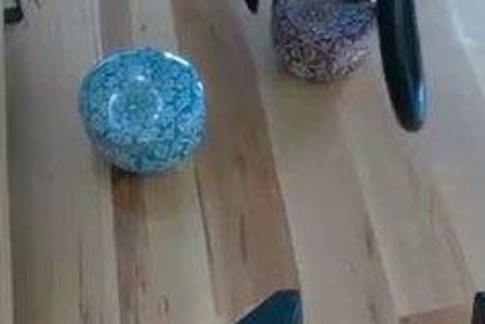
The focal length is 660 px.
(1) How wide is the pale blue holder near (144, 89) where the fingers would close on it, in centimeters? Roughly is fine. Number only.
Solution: 6
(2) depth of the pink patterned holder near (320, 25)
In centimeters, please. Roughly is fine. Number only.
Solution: 37
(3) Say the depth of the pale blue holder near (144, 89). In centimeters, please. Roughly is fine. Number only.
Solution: 33
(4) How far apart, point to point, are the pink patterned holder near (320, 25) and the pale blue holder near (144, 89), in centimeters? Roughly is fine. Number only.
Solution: 10
